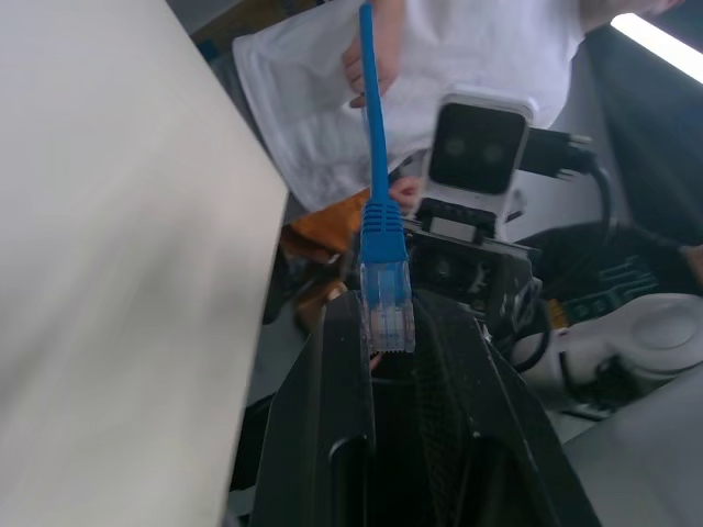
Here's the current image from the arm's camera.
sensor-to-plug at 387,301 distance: 91 millimeters
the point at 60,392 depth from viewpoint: 197 millimeters
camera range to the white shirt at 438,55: 726 millimeters
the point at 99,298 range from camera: 241 millimeters
